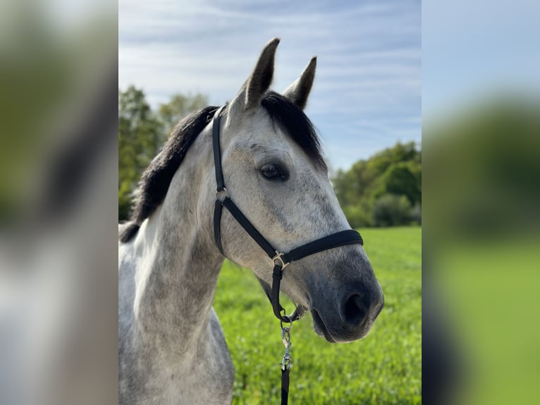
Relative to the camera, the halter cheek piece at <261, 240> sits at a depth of 135 cm.
